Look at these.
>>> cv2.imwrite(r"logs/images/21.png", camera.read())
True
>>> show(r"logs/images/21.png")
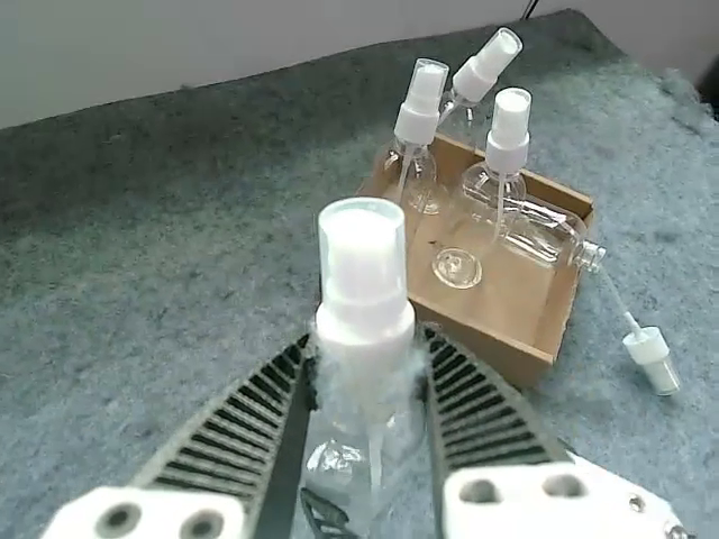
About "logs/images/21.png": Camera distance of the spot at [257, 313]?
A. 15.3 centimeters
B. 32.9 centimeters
B. 32.9 centimeters
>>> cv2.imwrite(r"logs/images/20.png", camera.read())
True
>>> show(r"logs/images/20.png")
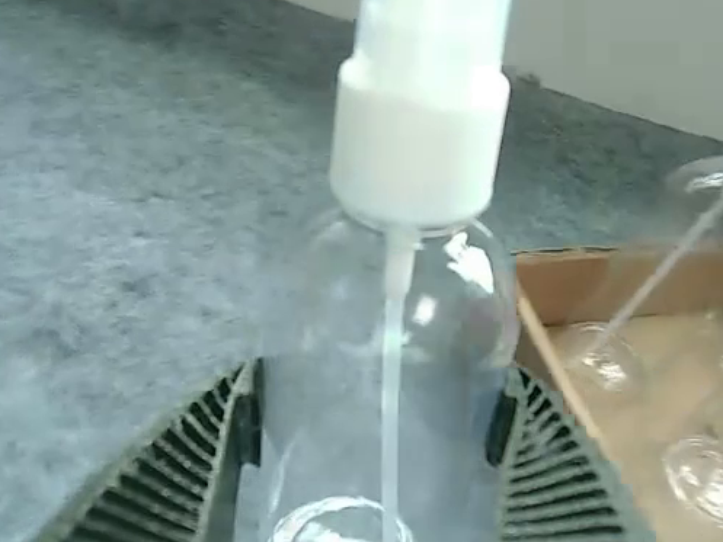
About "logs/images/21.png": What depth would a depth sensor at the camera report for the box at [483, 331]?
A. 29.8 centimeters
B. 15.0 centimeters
A. 29.8 centimeters
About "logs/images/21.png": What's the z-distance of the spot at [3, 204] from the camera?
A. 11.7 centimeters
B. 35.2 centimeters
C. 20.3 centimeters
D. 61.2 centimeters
B. 35.2 centimeters
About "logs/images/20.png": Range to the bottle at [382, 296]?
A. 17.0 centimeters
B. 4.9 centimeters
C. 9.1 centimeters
C. 9.1 centimeters
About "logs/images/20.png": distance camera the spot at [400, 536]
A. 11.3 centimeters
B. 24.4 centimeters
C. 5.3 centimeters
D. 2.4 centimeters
A. 11.3 centimeters
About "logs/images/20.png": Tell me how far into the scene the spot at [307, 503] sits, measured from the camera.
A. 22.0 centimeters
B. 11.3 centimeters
B. 11.3 centimeters
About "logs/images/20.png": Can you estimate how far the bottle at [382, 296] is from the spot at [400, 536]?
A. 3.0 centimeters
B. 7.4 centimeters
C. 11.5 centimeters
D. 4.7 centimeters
D. 4.7 centimeters
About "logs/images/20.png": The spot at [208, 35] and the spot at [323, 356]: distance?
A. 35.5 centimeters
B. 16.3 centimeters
A. 35.5 centimeters
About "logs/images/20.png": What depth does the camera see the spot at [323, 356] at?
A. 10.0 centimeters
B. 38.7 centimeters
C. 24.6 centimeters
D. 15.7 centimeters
A. 10.0 centimeters
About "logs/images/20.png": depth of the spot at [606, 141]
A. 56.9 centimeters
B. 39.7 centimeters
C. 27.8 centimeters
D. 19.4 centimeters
B. 39.7 centimeters
